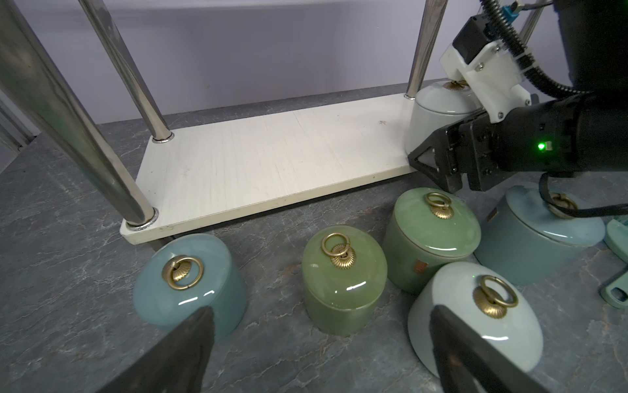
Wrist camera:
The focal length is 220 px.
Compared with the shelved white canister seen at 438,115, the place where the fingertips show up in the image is lower.
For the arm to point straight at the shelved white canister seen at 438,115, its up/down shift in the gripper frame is 0.050 m up.
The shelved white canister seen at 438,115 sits 0.240 m from the gripper's fingertips.
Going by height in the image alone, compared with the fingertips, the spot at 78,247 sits higher.
